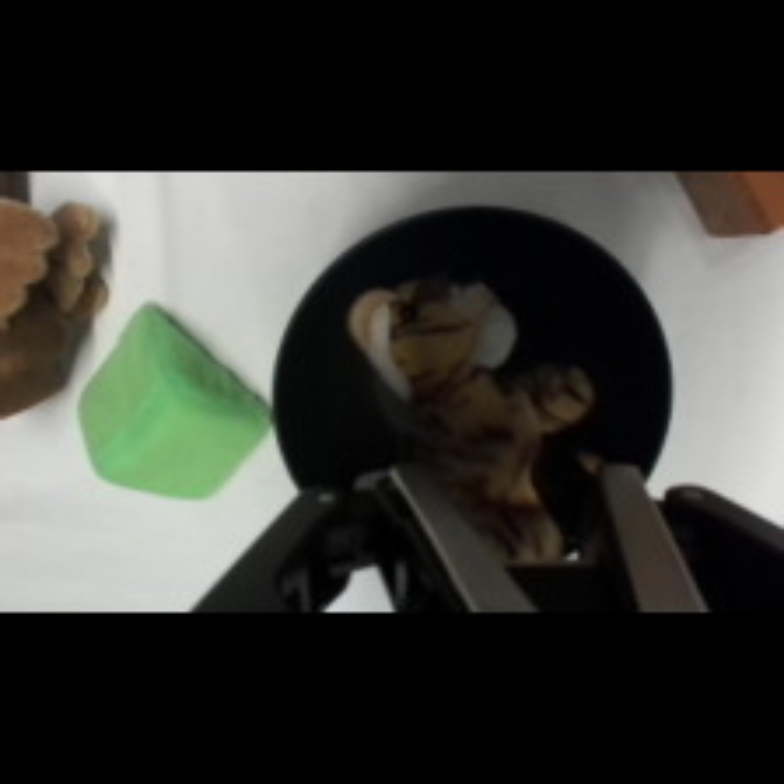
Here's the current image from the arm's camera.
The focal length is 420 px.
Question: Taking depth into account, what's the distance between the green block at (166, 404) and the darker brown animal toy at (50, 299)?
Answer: 8.7 cm

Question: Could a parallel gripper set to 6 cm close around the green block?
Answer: No

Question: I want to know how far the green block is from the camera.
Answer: 21.4 cm

